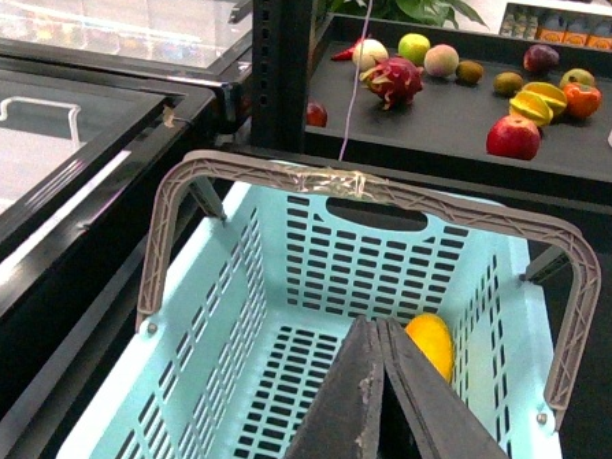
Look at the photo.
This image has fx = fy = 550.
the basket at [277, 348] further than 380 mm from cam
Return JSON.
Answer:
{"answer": true}
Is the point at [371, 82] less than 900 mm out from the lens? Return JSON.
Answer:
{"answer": false}
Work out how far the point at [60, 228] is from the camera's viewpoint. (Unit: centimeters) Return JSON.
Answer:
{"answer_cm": 55.1}
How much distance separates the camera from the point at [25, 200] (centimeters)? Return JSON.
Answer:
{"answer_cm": 58.9}
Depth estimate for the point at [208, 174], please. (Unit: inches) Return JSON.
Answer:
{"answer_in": 14.3}
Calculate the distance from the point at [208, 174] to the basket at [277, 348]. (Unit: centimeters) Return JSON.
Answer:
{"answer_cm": 32.5}
